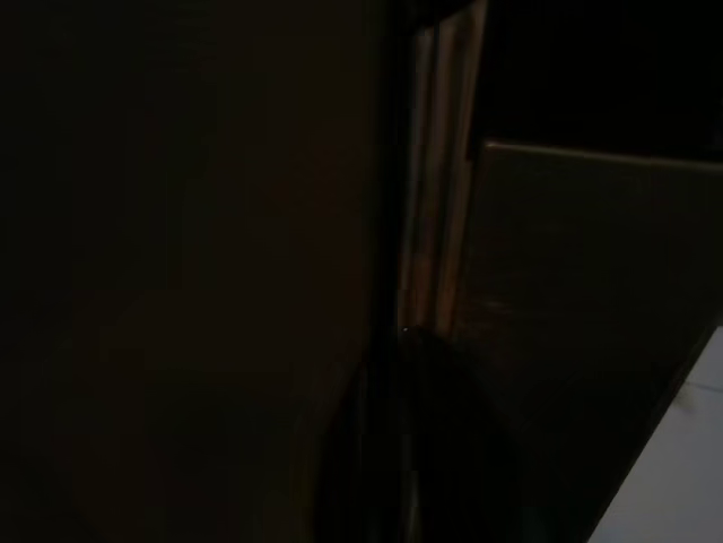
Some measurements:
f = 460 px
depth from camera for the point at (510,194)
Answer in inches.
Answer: Around 3.5 in.
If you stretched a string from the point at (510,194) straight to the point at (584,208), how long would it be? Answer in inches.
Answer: Straight line: 0.6 in.
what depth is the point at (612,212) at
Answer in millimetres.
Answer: The camera is 90 mm from the point at (612,212).
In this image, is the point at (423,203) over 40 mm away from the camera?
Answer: Yes.
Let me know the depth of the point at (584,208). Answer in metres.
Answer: Close to 0.089 m.
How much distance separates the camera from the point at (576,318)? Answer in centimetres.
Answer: About 10.5 cm.
